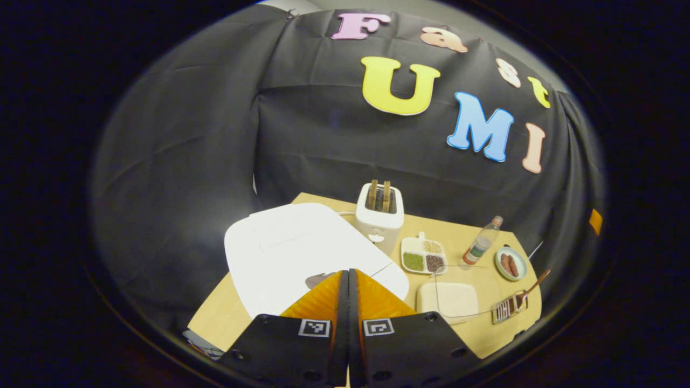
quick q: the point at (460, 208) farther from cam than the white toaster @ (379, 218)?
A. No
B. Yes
B.
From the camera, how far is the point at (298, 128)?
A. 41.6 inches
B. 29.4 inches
B.
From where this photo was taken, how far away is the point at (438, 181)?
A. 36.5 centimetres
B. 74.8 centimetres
B.
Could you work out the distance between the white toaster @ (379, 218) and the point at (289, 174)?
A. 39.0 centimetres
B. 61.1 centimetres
B.
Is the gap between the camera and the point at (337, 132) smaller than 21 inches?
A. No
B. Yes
A.
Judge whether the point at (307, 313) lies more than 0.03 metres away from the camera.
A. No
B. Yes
B.
